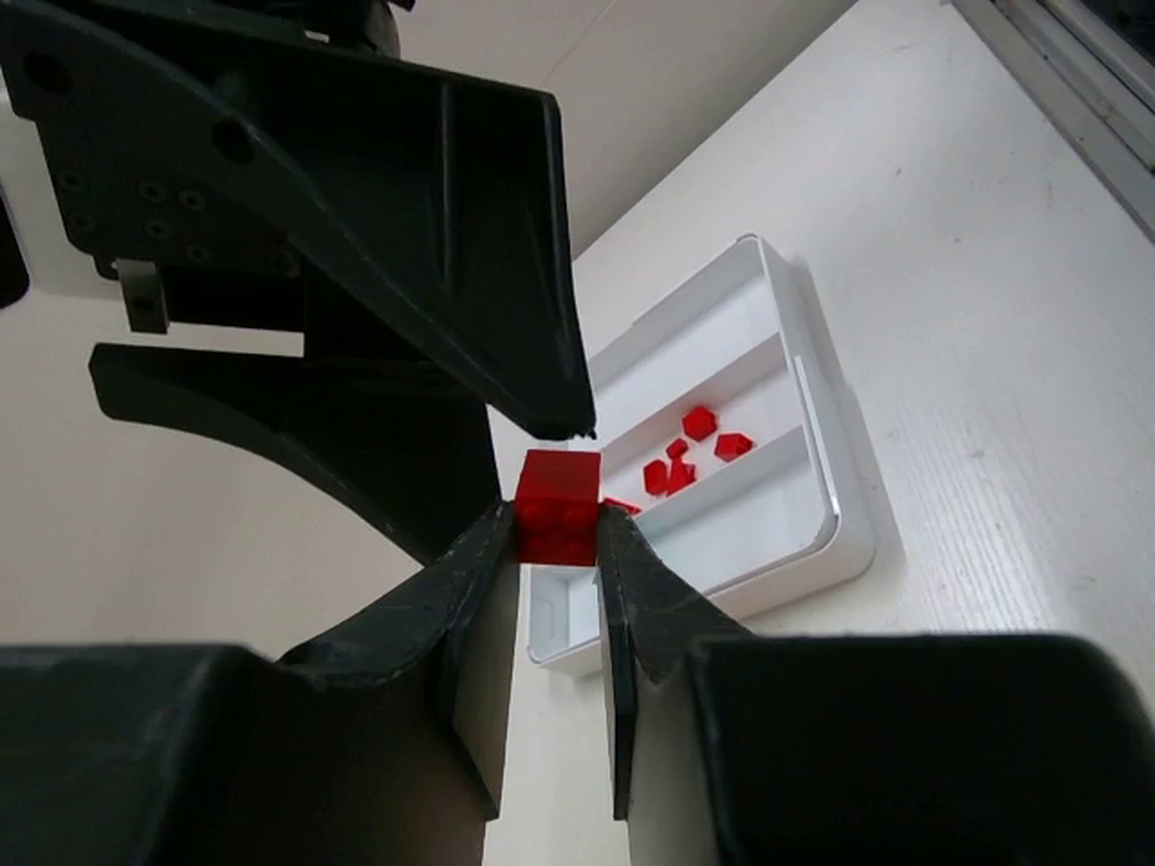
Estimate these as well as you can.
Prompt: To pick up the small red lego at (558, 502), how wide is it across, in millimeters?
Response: 16 mm

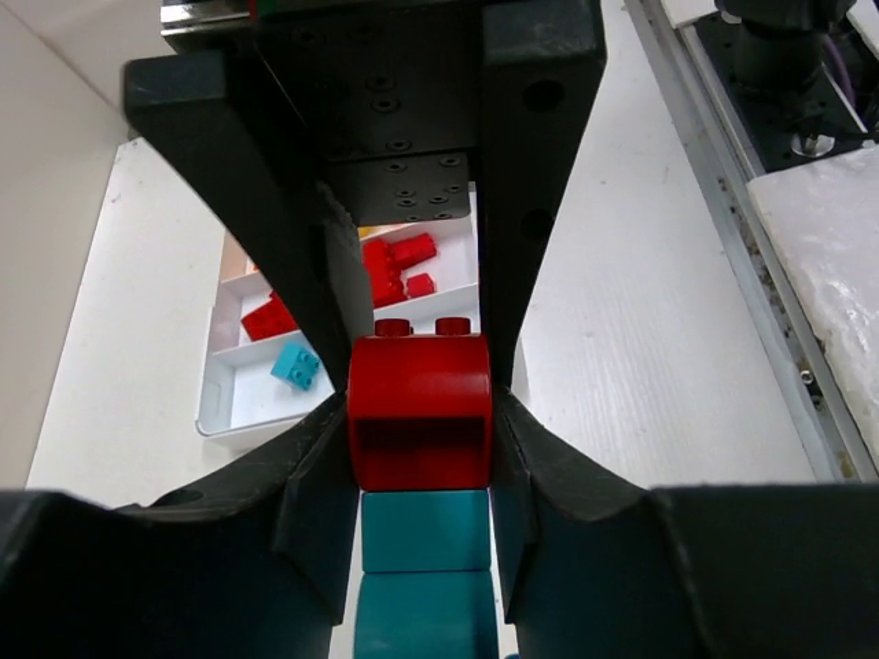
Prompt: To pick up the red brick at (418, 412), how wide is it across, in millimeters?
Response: 32 mm

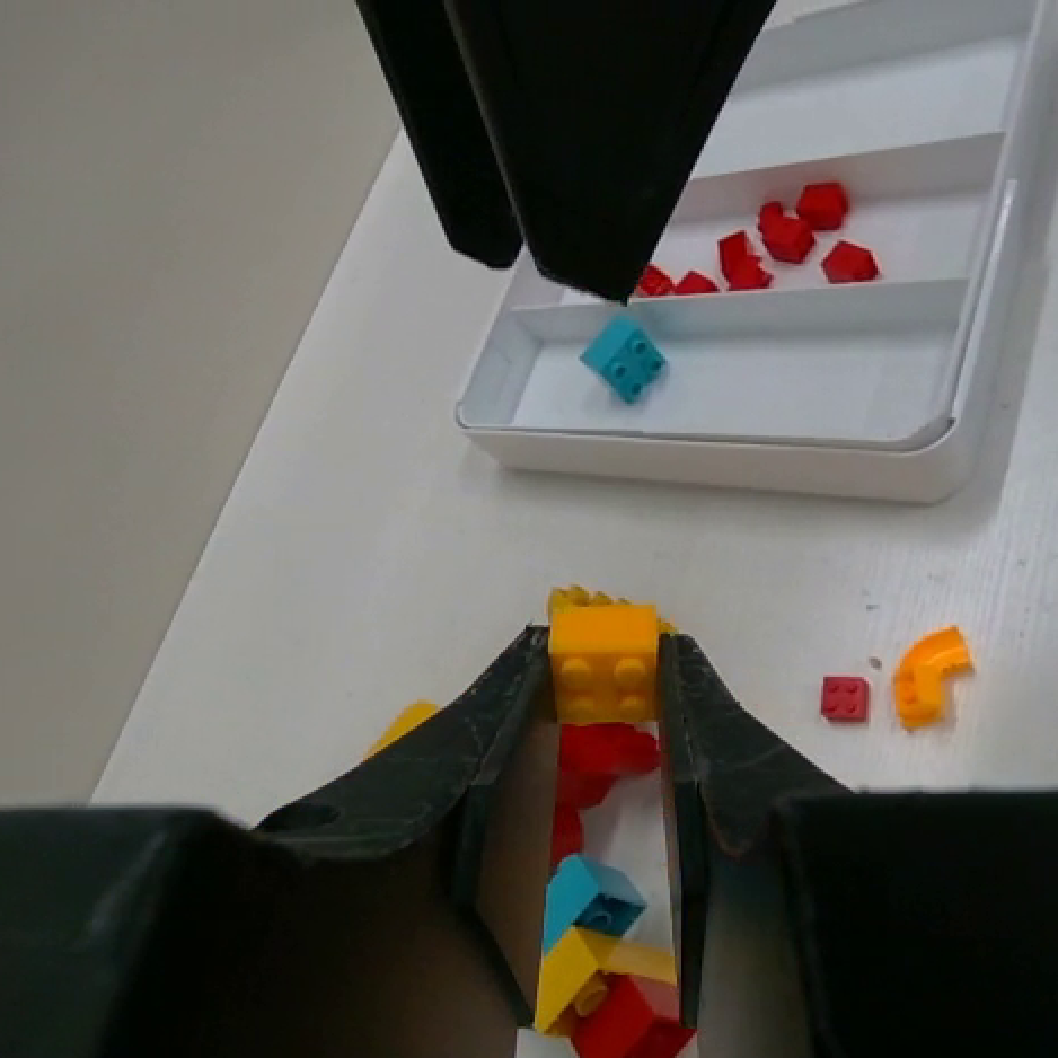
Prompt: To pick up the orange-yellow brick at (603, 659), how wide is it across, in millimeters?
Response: 15 mm

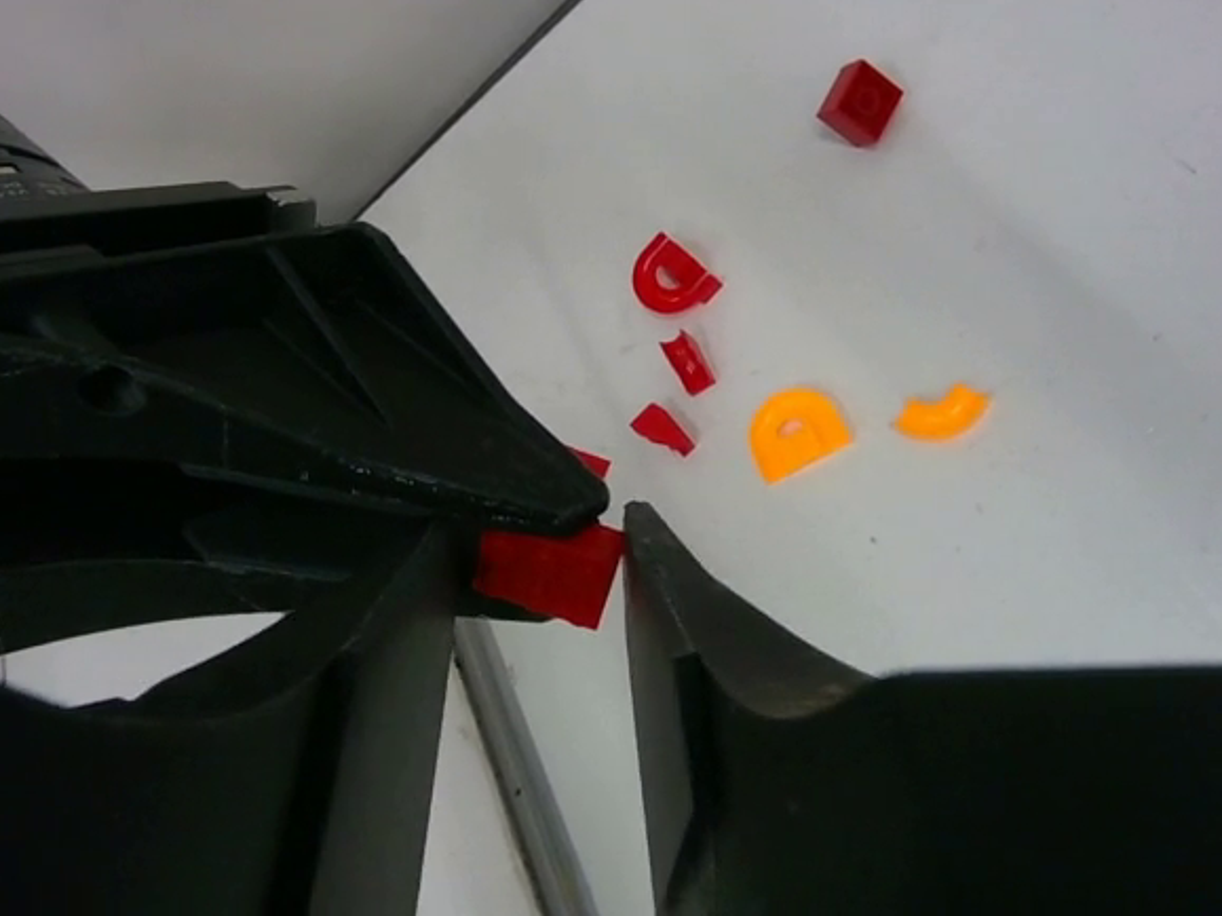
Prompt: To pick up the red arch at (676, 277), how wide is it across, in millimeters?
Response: 46 mm

